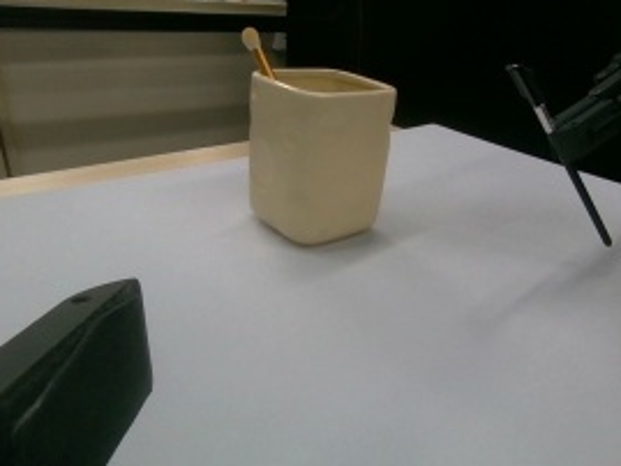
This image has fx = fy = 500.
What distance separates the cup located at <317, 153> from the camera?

32.5 cm

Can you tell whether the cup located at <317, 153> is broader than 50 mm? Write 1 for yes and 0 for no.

1

